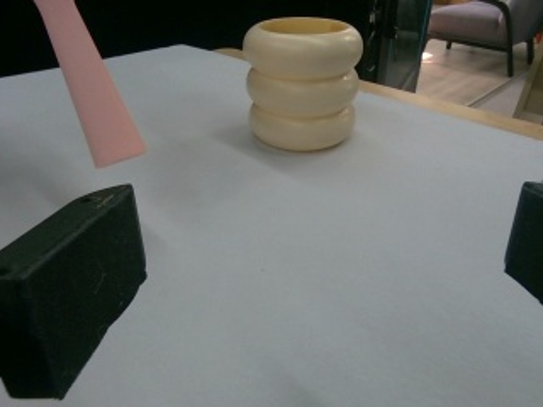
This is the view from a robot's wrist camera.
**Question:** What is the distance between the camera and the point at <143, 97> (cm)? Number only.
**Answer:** 47

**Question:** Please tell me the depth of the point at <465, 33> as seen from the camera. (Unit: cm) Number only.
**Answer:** 303

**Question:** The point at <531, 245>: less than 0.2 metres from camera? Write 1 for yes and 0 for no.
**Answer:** 1

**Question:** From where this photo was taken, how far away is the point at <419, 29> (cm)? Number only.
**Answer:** 183

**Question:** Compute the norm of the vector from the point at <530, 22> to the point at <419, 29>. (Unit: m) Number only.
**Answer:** 1.89

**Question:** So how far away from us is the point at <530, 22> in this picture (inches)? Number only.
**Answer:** 115

